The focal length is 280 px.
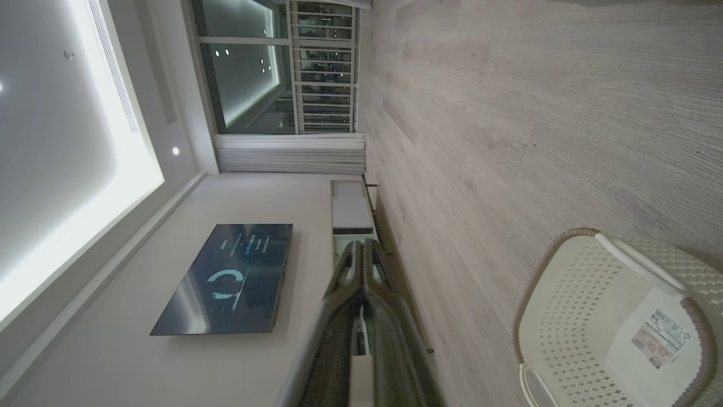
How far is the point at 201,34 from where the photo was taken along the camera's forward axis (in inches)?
157.85

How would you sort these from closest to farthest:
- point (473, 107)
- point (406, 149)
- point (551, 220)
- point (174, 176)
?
point (551, 220), point (473, 107), point (406, 149), point (174, 176)

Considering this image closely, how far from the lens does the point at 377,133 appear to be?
3.153 metres

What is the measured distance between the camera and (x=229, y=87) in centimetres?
429.3

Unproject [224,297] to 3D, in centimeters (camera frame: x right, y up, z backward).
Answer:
(-92.3, -62.6, -190.4)

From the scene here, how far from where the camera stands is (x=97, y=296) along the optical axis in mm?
1975

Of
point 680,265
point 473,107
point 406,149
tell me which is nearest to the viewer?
point 680,265

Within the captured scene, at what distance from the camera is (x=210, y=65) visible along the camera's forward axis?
13.642 feet

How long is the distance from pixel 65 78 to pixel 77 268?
5.859 ft

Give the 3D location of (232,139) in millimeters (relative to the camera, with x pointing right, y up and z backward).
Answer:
(-1837, 942, -4034)

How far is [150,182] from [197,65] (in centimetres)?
172.2

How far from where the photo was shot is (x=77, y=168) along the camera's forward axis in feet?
7.537

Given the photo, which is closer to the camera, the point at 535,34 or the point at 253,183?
the point at 535,34

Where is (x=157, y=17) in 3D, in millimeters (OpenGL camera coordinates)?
(-2499, 2316, -3355)

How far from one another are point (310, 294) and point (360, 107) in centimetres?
303.3

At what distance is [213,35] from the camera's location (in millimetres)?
4026

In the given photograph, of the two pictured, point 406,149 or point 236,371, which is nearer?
point 236,371

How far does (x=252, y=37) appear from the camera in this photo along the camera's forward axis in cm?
406.1

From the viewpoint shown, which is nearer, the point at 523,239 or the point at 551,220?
the point at 551,220

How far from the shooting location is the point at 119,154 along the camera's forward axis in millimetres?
2803

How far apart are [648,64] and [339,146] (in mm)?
3892

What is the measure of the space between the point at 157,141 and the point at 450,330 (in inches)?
144.51

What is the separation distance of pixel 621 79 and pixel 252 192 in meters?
3.596
